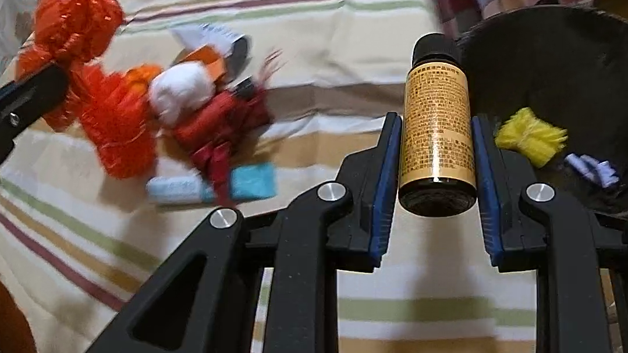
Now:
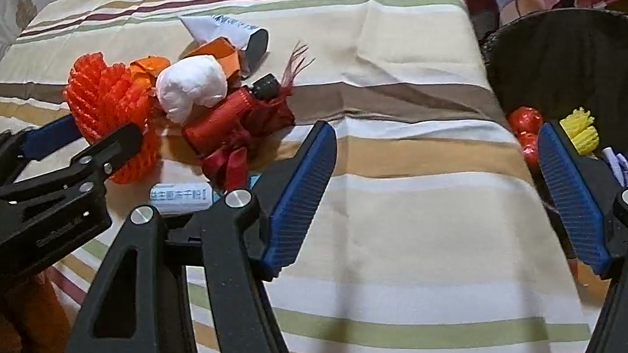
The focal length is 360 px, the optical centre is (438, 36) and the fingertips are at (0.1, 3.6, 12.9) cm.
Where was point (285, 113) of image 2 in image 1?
[261, 112]
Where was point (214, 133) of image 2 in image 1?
[200, 132]
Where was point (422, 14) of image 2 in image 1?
[391, 18]
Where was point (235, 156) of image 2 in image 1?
[218, 151]
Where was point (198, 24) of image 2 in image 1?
[187, 33]
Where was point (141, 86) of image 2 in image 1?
[137, 91]
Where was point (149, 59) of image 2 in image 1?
[143, 66]
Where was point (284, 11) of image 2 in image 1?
[265, 18]
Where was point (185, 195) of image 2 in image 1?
[177, 186]
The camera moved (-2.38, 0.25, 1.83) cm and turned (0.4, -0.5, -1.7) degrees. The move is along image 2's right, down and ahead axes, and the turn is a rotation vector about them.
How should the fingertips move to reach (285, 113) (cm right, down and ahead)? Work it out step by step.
Same point in image 1: (261, 112)
Lens distortion: too large to triangulate
Depth ≈ 19.3 cm
Right of the camera ≈ -8.9 cm
Down from the camera ≈ 4.5 cm
Offset = (right, down, depth) − fingertips = (-8.9, 4.5, 19.3) − (0.1, 3.6, 12.9) = (-9.0, 0.9, 6.4) cm
Between the fingers? no
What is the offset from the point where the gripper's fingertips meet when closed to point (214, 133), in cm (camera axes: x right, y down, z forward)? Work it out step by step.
Same point in image 1: (200, 132)
Lens distortion: too large to triangulate
Depth ≈ 17.4 cm
Right of the camera ≈ -13.0 cm
Down from the camera ≈ 5.6 cm
Offset = (right, down, depth) − fingertips = (-13.0, 5.6, 17.4) − (0.1, 3.6, 12.9) = (-13.1, 2.0, 4.5) cm
Between the fingers? no
